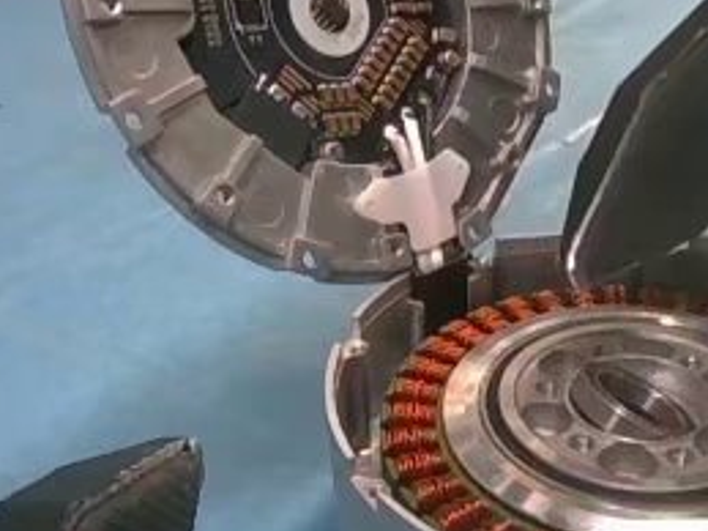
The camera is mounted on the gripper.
- How far do you reckon the spot at column 665, row 472 is from the spot at column 75, row 324?
A) 9.3 inches
B) 5.7 inches
- B
- Tell me how far into the scene the spot at column 72, row 280 sits, measured from the camera.
A) 10.2 inches
B) 14.7 inches
- A
- dist the spot at column 72, row 280 to the spot at column 225, row 417?
A) 2.8 inches
B) 1.4 inches
- A
- What is the distance between the spot at column 247, row 119 and the spot at column 422, row 329, measured point to point?
A) 1.8 inches
B) 0.7 inches
C) 2.7 inches
D) 1.1 inches
- A
- How far off is the spot at column 422, row 329 from whoever took this picture?
A) 13.7 inches
B) 7.1 inches
- B
- How far is the spot at column 75, row 324 from where the picture was taken?
A) 5.1 inches
B) 9.5 inches
C) 17.8 inches
D) 2.7 inches
- B
